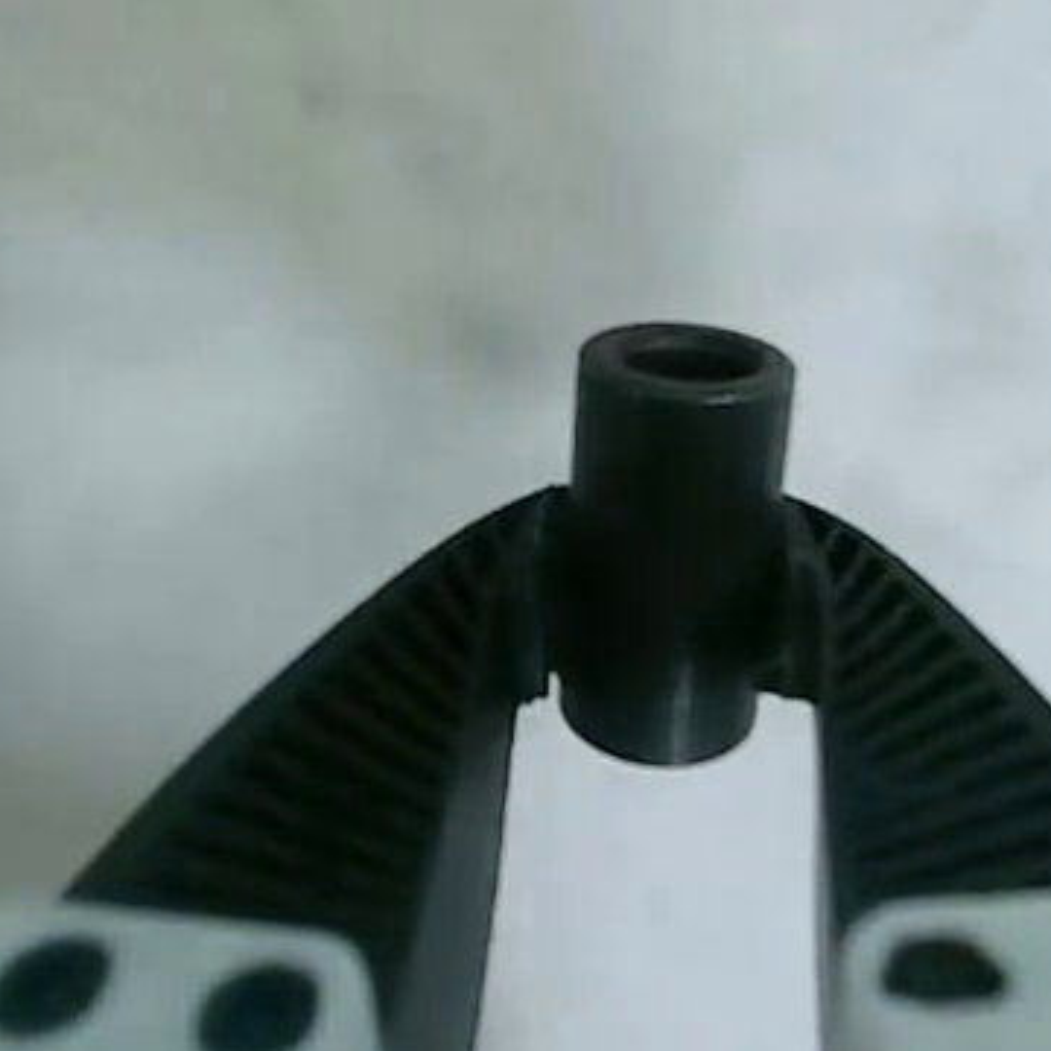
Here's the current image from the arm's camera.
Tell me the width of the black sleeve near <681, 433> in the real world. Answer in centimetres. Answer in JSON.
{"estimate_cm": 2.1}
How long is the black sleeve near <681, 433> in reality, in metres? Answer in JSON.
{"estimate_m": 0.041}
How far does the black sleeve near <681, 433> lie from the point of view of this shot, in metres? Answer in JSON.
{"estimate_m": 0.111}
